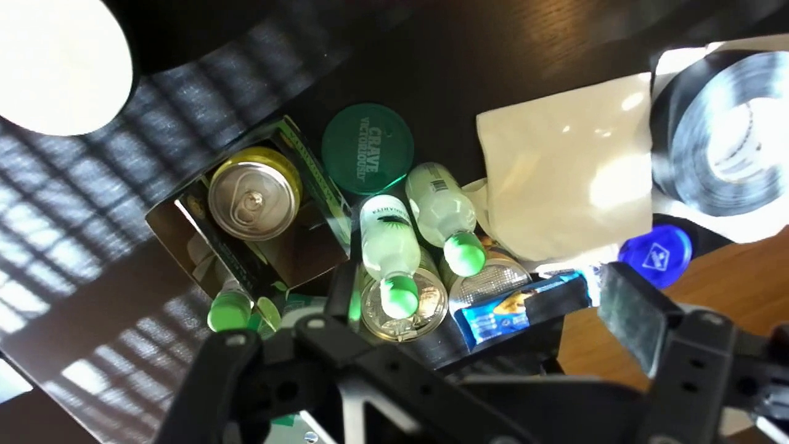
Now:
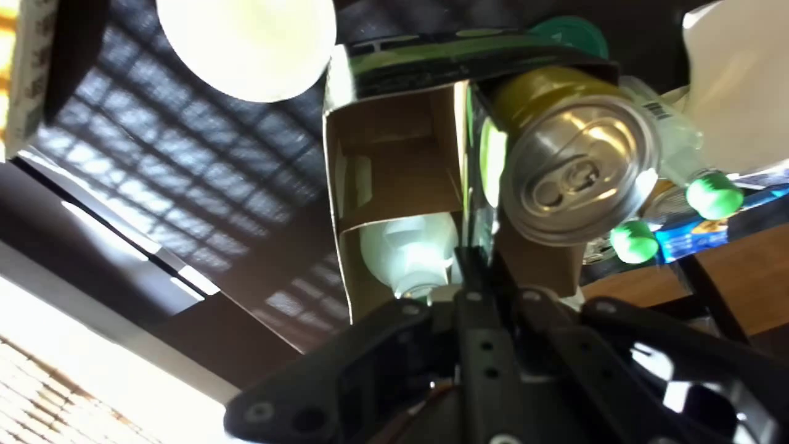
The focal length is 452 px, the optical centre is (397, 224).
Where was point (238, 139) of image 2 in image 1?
[48, 182]
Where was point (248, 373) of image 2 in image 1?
out of view
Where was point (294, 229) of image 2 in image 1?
[103, 286]
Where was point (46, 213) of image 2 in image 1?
out of view
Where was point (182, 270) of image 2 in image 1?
hidden
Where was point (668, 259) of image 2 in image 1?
[478, 340]
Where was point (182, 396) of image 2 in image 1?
out of view
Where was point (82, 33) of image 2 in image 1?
out of view
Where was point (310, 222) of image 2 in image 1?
[123, 280]
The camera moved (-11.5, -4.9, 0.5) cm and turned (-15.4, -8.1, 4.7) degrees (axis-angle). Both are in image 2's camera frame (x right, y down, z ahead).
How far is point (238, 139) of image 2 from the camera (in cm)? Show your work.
Same point in image 1: (48, 182)
Lens distortion: small
Without the rotation = (48, 182) rotated by (15.4, 8.1, -4.7) degrees = (119, 89)
Disparity in x = 119 - 238 = -119 px
Pixels from centre = 119 - 397 = -278 px
Depth = (focal length · move right - pixels from centre · move ahead) / disparity = (452 · (-11.5) - (-278) · 0.5) / (-119) = (-5198 - (-139)) / (-119) = -5059 / (-119) = 42.5 cm
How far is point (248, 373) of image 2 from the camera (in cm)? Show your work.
Same point in image 1: out of view, so can't triangulate
Depth by eye ≈ 115.7 cm
